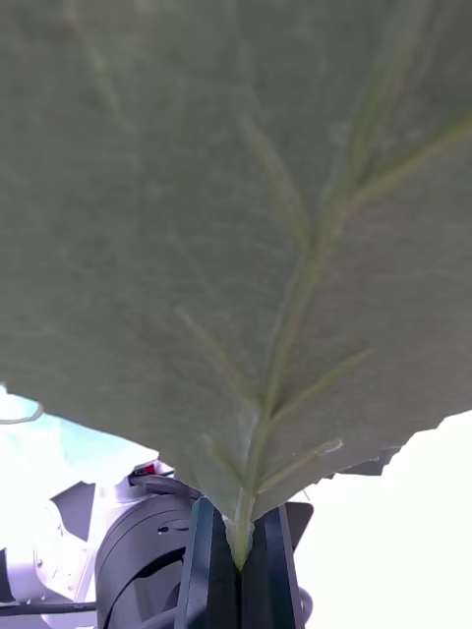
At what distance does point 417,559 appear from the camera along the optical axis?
384mm

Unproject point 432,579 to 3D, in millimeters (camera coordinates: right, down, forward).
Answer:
(191, 251, 364)

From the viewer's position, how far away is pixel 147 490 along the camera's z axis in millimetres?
266

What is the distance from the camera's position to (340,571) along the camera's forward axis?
40.8cm

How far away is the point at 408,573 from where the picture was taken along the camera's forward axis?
37.7 cm

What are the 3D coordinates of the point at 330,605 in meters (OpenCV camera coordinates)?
(0.100, 0.290, 0.382)

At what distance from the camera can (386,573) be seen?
1.267 feet

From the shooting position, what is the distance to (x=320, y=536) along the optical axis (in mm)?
457

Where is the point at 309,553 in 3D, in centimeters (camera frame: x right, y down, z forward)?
(9.0, 27.5, 44.2)

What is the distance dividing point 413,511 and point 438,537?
0.127ft

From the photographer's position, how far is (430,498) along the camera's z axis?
0.435m

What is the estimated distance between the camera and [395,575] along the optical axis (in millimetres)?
381

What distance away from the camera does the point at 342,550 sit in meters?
0.427
